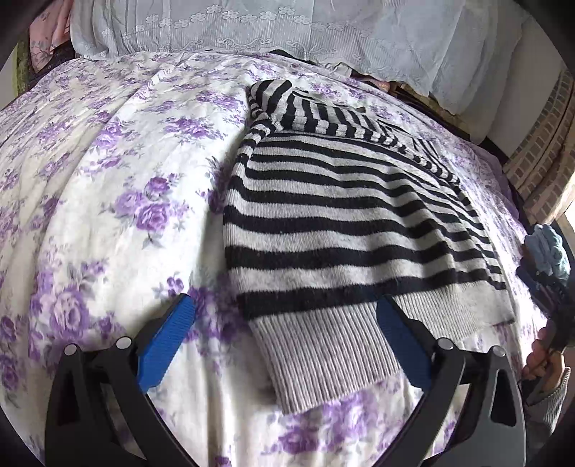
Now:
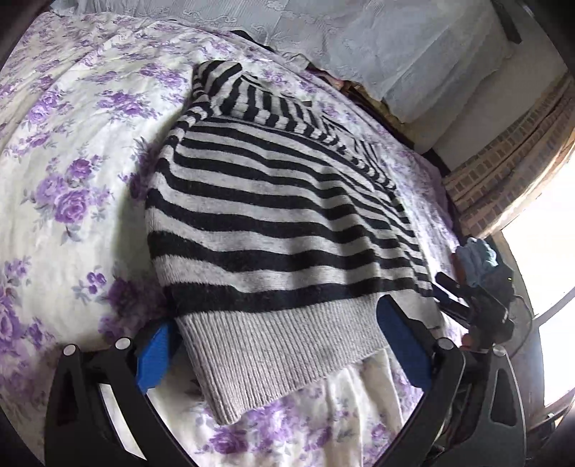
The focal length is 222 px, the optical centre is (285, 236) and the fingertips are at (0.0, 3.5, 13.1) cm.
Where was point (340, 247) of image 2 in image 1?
[414, 242]
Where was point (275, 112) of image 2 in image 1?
[333, 121]
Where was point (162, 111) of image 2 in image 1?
[226, 132]
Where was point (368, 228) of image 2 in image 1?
[438, 221]
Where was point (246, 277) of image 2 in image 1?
[327, 273]
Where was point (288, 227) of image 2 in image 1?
[363, 225]
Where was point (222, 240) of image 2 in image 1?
[302, 241]
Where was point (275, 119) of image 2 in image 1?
[334, 128]
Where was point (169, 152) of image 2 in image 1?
[241, 169]
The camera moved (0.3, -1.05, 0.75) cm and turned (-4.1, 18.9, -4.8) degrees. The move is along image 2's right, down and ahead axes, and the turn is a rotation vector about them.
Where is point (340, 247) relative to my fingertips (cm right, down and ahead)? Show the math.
Match in image 1: (414, 242)
Lens distortion: too large to triangulate
Estimated depth ≈ 19.5 cm
Right of the camera ≈ 5.0 cm
Down from the camera ≈ 1.0 cm
Offset = (right, down, depth) − fingertips = (5.0, 1.0, 19.5) − (0.0, 3.5, 13.1) = (5.0, -2.5, 6.4) cm
Would the fingertips close on that exact spot? no
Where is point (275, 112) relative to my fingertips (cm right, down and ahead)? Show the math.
Match in image 1: (333, 121)
Lens distortion: too large to triangulate
Estimated depth ≈ 26.6 cm
Right of the camera ≈ -1.3 cm
Down from the camera ≈ -16.8 cm
Offset = (right, down, depth) − fingertips = (-1.3, -16.8, 26.6) − (0.0, 3.5, 13.1) = (-1.3, -20.3, 13.5) cm
Would the fingertips close on that exact spot? no
